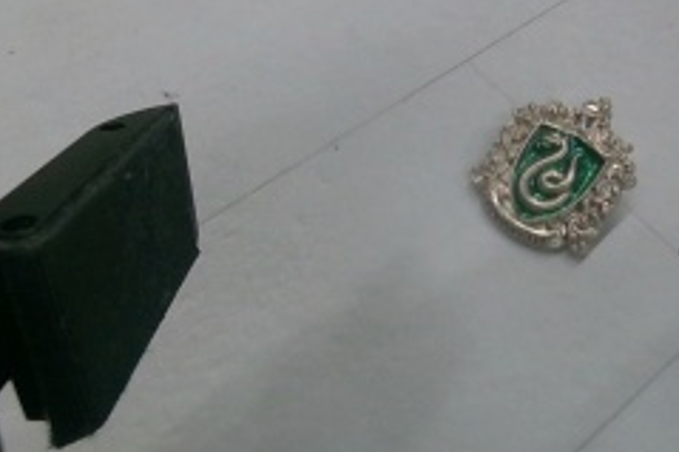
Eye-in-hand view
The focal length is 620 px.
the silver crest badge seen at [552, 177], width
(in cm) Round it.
3 cm

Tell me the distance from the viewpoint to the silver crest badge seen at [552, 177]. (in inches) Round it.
6 in

